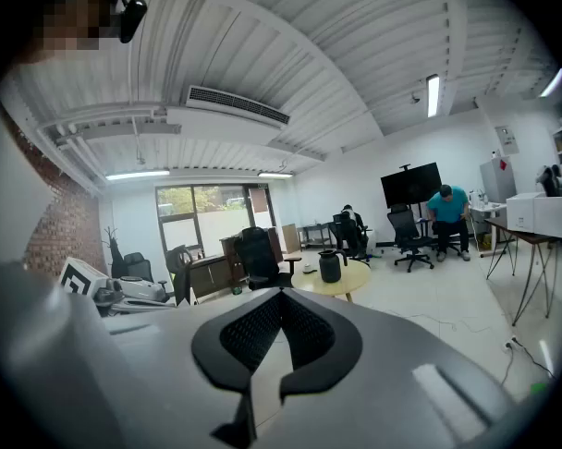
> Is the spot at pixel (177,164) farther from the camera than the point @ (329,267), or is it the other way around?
the spot at pixel (177,164)
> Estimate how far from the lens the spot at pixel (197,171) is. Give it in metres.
3.24 metres
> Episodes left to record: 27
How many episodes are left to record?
27 episodes
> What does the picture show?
A wide-angle view past a gripper into a bright office with desks, black chairs, a round table, a large screen and a person in a blue-green shirt.
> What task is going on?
No clear task is visible; the gripper is empty and facing the room.
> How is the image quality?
It's well lit but a bit soft, with fisheye distortion and dark corners.
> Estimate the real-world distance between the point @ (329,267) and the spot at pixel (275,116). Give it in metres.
2.05 metres
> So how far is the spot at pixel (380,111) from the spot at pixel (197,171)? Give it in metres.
4.45 metres
